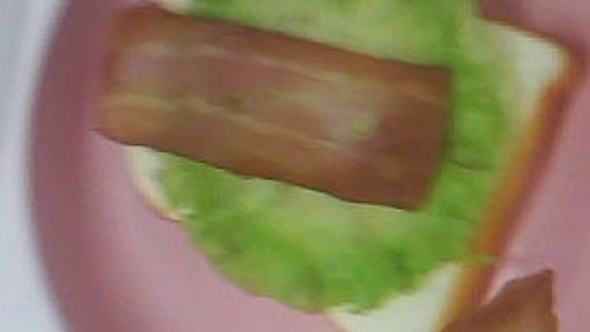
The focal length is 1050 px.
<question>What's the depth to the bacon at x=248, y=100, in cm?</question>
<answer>Roughly 31.7 centimetres from the viewpoint.</answer>
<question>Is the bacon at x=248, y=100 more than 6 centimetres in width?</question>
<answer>No.</answer>
